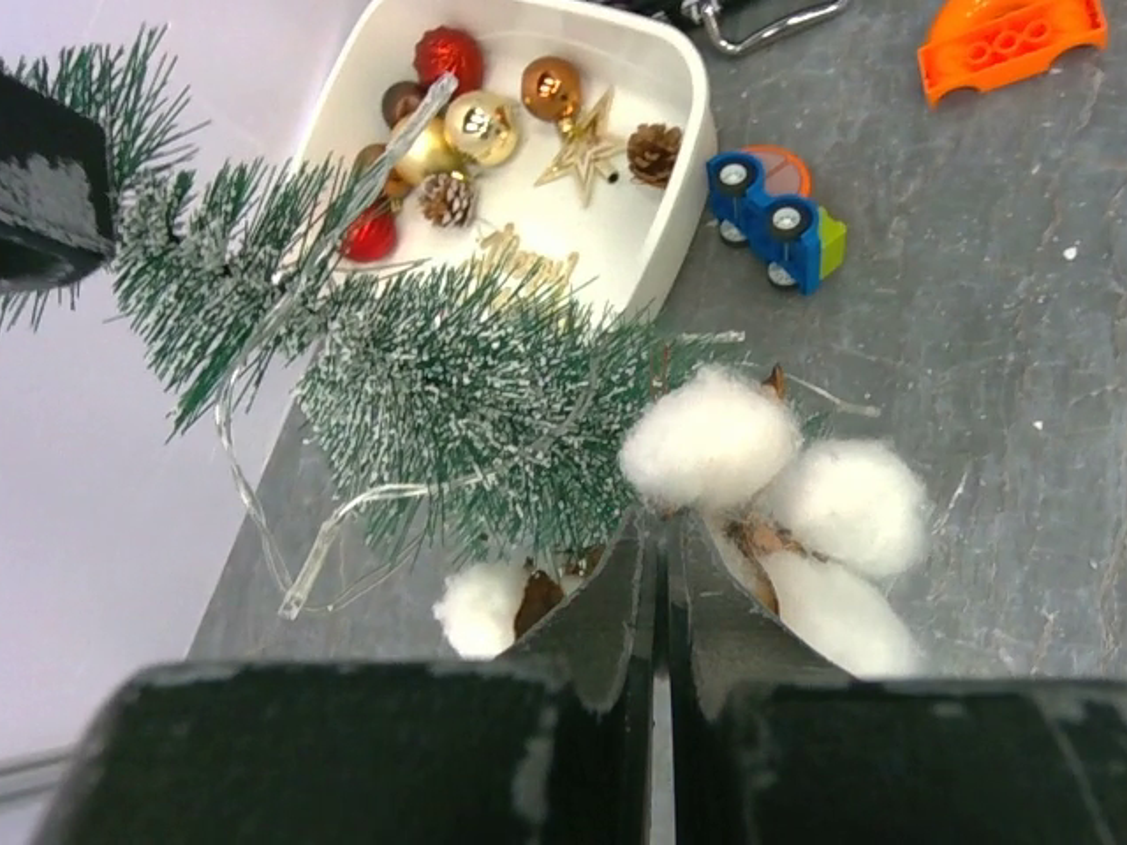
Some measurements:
[request] If the cotton boll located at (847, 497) were shoved straight away from the gold ball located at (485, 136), which way would it slide in the camera's view, right or left?
[reply] Right.
[request] To get the gold star sliding toward the cotton boll, which side of it do I hit, right or left, camera view?
[reply] Left.
